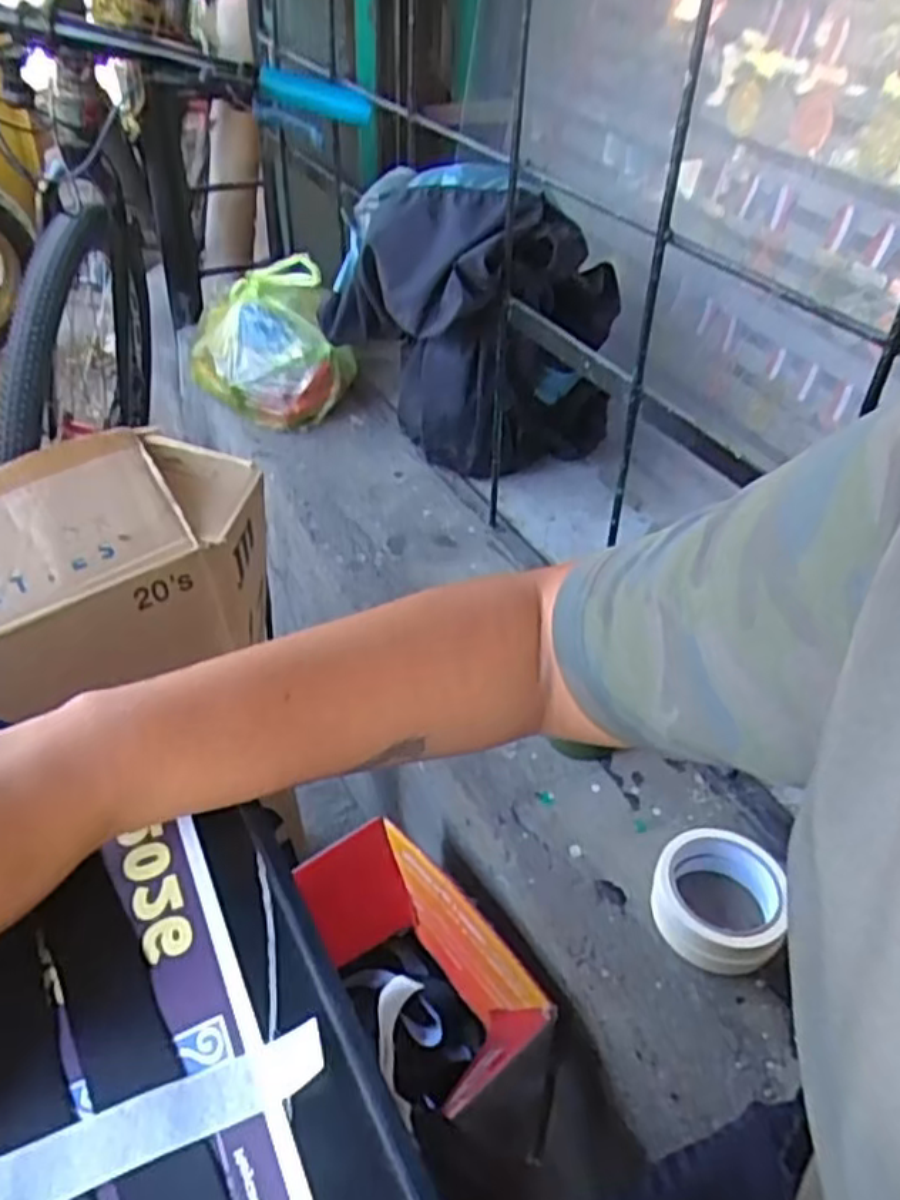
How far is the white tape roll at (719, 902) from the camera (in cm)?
66.2
